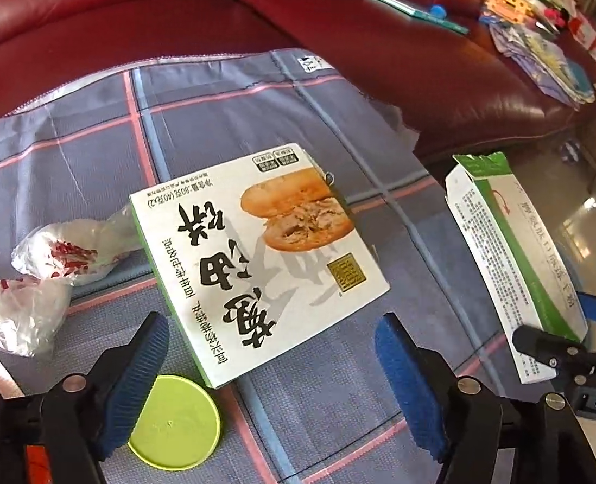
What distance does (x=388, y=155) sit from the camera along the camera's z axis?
0.298 meters

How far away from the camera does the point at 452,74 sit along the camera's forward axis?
59.8cm

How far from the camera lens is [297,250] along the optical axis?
6.09 inches

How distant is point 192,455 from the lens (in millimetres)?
143

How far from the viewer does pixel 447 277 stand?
24.4 cm

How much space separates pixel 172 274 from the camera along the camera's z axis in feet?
0.439

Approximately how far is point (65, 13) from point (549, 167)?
2019 mm

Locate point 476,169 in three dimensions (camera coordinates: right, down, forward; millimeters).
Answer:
(126, -49, 206)

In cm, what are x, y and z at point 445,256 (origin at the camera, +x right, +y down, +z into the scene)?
(12.0, 1.3, 25.3)

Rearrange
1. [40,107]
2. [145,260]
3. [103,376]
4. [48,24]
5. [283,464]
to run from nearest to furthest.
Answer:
[103,376] < [283,464] < [145,260] < [40,107] < [48,24]

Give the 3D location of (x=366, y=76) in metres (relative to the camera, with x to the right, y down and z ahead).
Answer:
(0.118, -0.273, 0.499)

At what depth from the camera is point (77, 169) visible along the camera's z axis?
0.225 meters

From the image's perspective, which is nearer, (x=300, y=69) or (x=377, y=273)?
(x=377, y=273)

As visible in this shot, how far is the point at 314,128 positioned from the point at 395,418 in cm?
24.9

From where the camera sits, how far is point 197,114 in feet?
0.916

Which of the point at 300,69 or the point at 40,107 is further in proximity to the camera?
the point at 300,69

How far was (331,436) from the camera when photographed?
17.2cm

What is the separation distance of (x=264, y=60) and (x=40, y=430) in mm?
385

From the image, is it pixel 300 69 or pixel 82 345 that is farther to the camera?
pixel 300 69

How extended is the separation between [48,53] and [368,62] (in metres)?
0.584

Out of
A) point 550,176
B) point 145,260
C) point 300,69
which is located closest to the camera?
point 145,260

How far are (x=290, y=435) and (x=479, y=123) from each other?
0.660 m

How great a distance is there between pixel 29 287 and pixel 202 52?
45.2 centimetres
